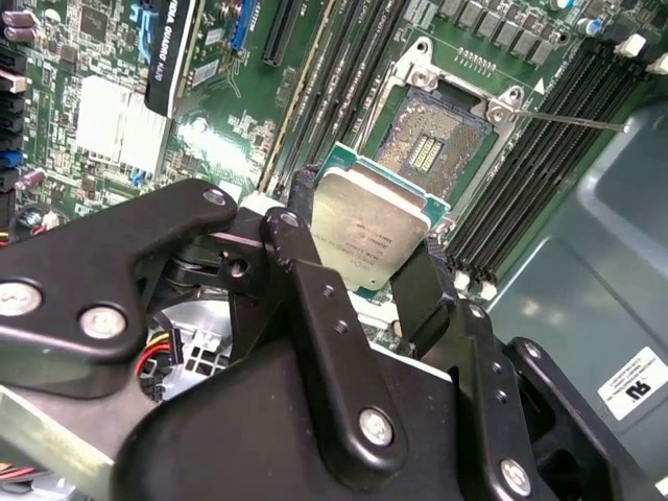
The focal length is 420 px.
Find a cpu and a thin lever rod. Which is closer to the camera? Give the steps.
Cpu: at (366, 221), depth ≈ 14.7 cm
Thin lever rod: at (568, 120), depth ≈ 21.9 cm
Depths: 14.7 < 21.9
Closer to the camera: cpu
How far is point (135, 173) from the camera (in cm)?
24.1
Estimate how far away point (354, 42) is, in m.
0.204
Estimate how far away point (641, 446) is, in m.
0.156
